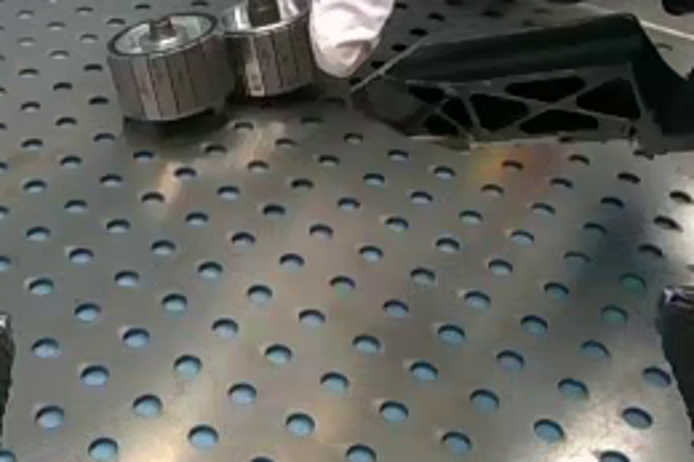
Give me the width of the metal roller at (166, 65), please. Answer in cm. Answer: 3.4 cm.
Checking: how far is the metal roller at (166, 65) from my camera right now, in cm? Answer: 30.1 cm.
